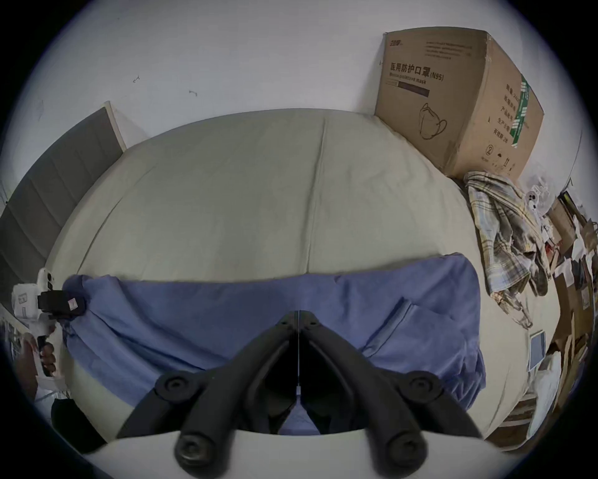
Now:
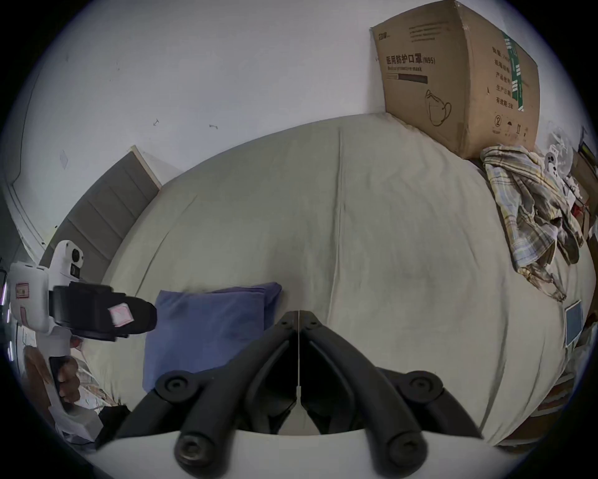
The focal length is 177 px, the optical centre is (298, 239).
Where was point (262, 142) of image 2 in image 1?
[239, 117]
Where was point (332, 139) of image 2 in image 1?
[314, 128]
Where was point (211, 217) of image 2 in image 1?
[167, 189]
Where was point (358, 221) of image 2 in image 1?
[334, 217]
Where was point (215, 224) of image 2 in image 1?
[170, 197]
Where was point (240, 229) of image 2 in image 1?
[196, 206]
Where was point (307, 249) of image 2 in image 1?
[272, 241]
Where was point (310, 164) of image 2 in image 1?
[287, 148]
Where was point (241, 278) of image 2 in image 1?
[190, 266]
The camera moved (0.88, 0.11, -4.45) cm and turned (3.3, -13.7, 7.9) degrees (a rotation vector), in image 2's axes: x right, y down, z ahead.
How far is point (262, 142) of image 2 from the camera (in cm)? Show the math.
Match in image 1: (239, 117)
Lens distortion: too large to triangulate
Depth ≈ 77.2 cm
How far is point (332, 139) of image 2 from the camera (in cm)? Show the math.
Match in image 1: (314, 128)
Lens distortion: too large to triangulate
Depth ≈ 55.7 cm
